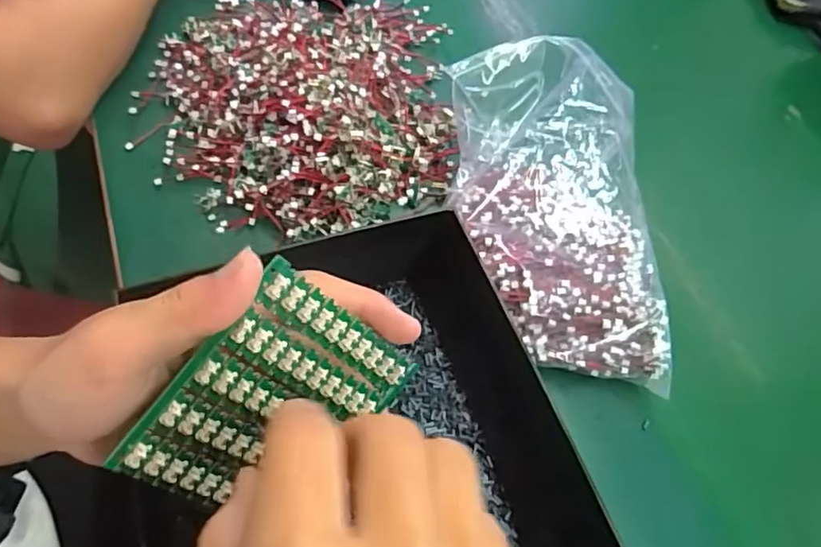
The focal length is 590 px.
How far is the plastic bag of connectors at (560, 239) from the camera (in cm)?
37.5
